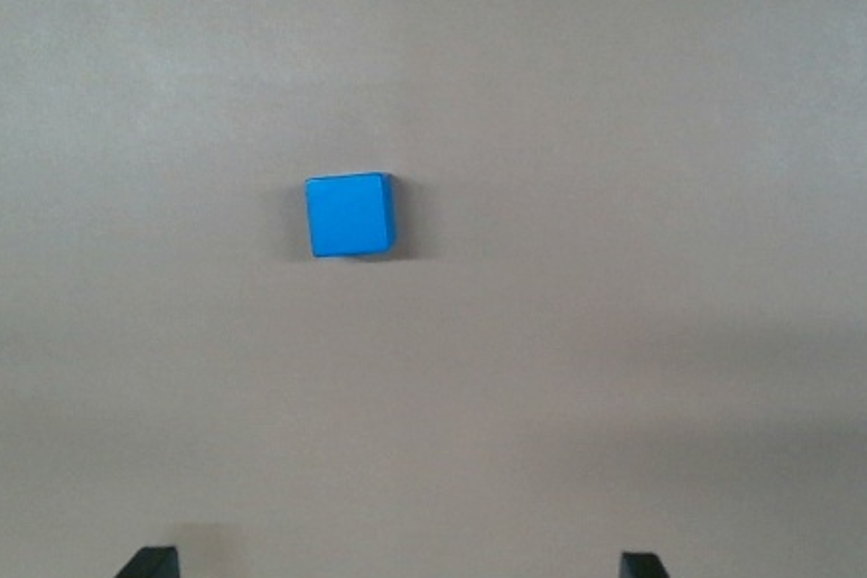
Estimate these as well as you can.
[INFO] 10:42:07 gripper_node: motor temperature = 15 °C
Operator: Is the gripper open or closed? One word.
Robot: Open
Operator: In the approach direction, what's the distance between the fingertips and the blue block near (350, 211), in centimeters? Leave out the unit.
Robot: 32.1
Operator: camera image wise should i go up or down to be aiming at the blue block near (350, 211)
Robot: up
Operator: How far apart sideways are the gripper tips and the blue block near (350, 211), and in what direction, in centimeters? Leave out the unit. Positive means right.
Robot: -5.3
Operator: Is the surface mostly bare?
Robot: Yes, mostly bare.
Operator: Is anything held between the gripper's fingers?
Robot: No, the gripper is empty.
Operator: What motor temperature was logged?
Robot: 15 °C
